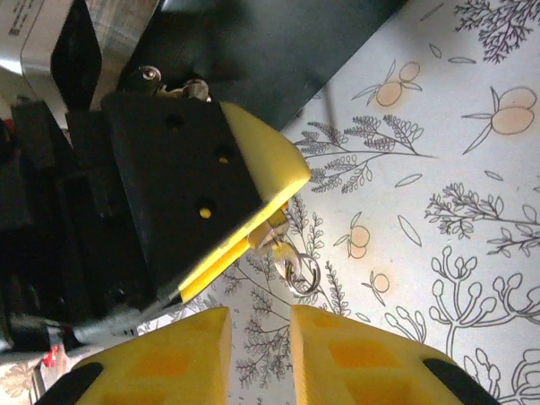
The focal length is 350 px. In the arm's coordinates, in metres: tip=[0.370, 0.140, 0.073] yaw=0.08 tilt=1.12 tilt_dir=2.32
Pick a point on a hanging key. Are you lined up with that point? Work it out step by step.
Hanging key: at (278, 237)
Spot straight below the gripper: (388, 319)
Offset right in the picture ≈ -0.023 m
Offset up in the picture ≈ 0.031 m
Picture right, in the arm's axes = (cos(yaw), sin(yaw)) = (cos(0.08), sin(0.08)) = (0.997, 0.080)
Picture up, in the arm's axes = (-sin(yaw), cos(yaw)) = (-0.080, 0.997)
Move = offset right × picture right + offset up × picture up = -0.023 × (0.997, 0.080) + 0.031 × (-0.080, 0.997) = (-0.025, 0.029) m
Goal = tip + move = (0.370, 0.140) + (-0.025, 0.029) = (0.345, 0.169) m
Distance to move = √((-0.025)² + 0.029²) = 0.038 m
Lined up (within 0.02 m)? 0.038 ≥ 0.02, so no
